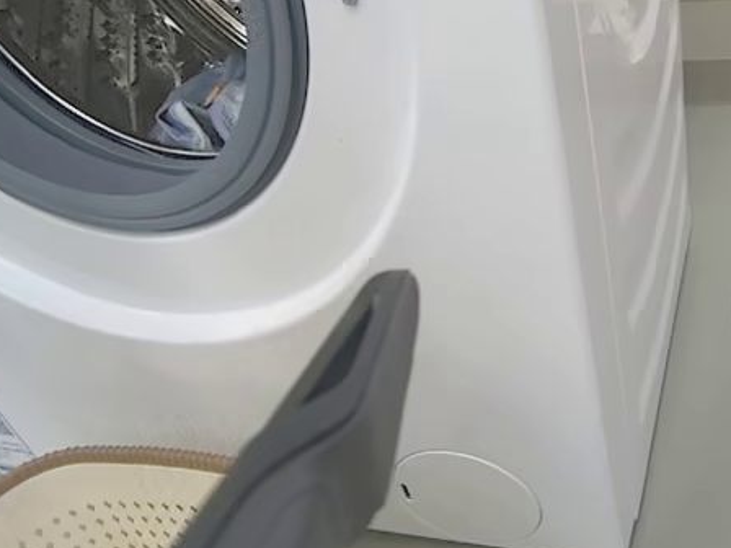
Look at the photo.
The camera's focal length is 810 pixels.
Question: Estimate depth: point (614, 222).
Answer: 45.5 cm.

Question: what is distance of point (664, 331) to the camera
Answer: 66.8 cm.

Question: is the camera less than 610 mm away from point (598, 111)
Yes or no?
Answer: Yes.

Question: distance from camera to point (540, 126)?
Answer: 34.9 cm.

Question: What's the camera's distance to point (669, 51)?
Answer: 62.0 cm.

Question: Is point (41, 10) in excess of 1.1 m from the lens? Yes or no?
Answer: No.

